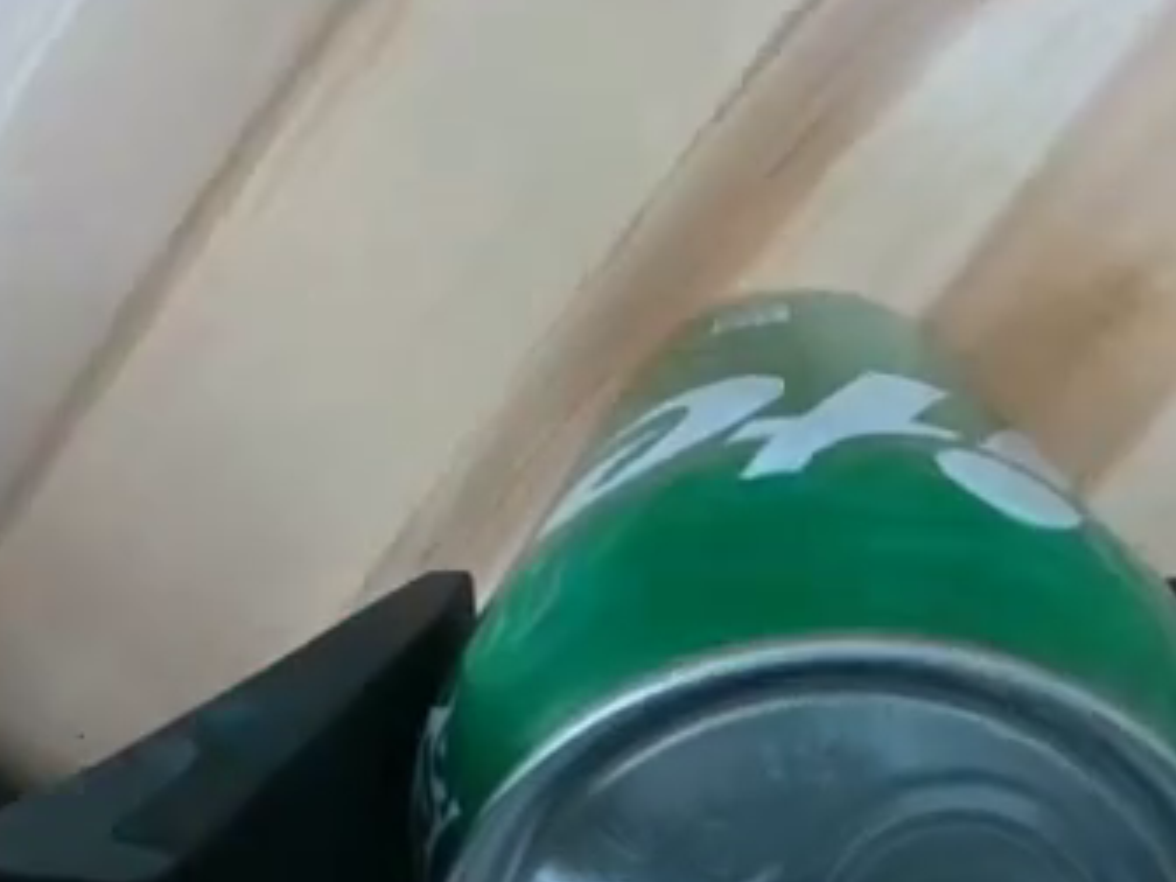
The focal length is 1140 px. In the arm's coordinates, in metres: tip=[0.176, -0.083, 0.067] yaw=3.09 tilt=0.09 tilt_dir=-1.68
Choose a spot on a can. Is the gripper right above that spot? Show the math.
Can: pixel (834, 764)
Spot straight below the gripper: (814, 624)
Gap right in the picture: about -0.002 m
Gap up in the picture: about 0.009 m (as if seen from straight overhead; perspective puts the point's pixel below the landing spot)
Picture right, in the arm's axes = (cos(yaw), sin(yaw)) = (cos(3.09), sin(3.09)) = (-0.999, 0.052)
Picture up, in the arm's axes = (-sin(yaw), cos(yaw)) = (-0.052, -0.999)
Move = gap right * picture right + gap up * picture up = -0.002 * (-0.999, 0.052) + 0.009 * (-0.052, -0.999) = (0.002, -0.009) m
New position = tip + move = (0.176, -0.083) + (0.002, -0.009) = (0.178, -0.092) m
Distance to move = sqrt(0.002^2 + (-0.009)^2) = 0.009 m
Lined up (within 0.02 m)? 0.009 < 0.02, so yes
